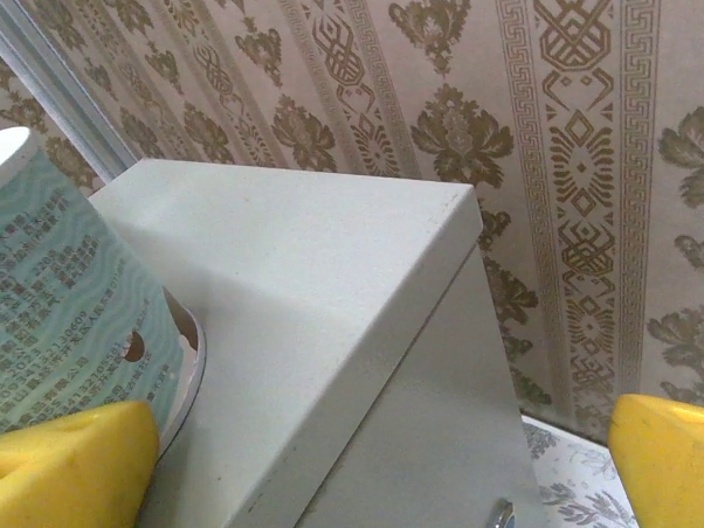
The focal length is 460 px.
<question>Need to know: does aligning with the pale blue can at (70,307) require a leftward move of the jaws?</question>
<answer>yes</answer>
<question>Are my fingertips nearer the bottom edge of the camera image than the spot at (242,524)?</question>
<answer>no</answer>
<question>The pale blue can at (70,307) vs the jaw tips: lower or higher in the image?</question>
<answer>higher</answer>
